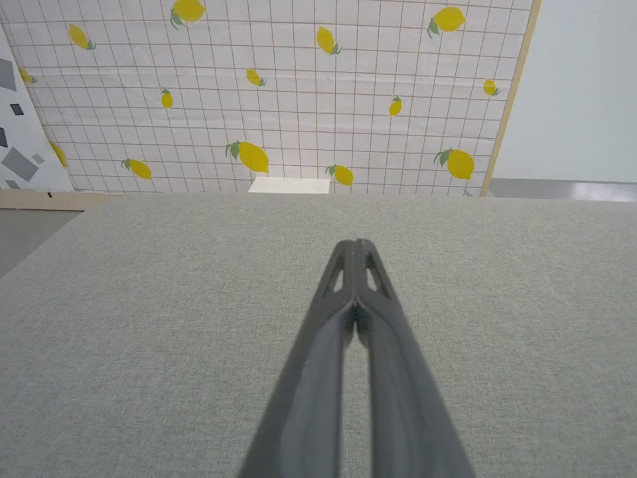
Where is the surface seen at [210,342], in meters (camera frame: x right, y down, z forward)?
(-0.079, 0.075, 0.245)

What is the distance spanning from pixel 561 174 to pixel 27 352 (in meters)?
1.366

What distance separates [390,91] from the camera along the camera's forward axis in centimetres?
78.5

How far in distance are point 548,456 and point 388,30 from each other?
799 mm

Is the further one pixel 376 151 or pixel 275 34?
pixel 376 151

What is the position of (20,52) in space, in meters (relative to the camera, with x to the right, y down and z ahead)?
(-0.724, -0.452, 0.785)

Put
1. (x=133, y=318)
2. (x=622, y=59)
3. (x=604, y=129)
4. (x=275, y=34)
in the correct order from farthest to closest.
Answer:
1. (x=604, y=129)
2. (x=622, y=59)
3. (x=275, y=34)
4. (x=133, y=318)

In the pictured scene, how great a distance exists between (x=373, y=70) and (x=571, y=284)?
0.662 meters

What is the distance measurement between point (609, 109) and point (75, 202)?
5.537 ft

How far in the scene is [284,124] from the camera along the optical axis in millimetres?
854

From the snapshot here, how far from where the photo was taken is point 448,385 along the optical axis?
21.2cm

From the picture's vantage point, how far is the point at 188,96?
829mm

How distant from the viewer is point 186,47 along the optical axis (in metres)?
0.761

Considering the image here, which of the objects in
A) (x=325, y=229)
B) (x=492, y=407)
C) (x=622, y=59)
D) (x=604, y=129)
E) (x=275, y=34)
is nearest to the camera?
(x=492, y=407)

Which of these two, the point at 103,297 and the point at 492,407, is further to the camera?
the point at 103,297

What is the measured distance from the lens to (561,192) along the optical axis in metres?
1.092

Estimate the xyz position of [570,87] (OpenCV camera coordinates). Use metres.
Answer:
(0.752, -0.453, 0.897)

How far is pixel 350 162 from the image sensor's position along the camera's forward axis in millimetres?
902

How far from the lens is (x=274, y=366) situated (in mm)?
227

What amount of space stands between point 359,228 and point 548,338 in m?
0.200

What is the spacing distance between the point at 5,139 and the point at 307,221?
3.473 feet

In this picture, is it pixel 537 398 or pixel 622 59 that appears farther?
pixel 622 59

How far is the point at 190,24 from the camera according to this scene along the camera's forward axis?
2.396 ft
